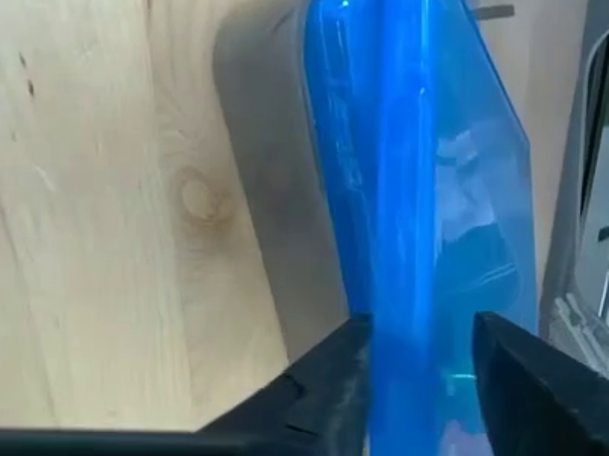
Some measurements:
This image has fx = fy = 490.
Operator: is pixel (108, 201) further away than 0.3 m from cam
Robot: No.
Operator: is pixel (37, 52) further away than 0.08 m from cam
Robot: Yes.
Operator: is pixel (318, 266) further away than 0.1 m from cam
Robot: Yes.
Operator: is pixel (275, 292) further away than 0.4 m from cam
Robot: No.
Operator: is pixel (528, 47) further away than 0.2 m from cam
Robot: Yes.
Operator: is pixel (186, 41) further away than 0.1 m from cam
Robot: Yes.
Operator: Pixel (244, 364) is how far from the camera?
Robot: 0.214 m.
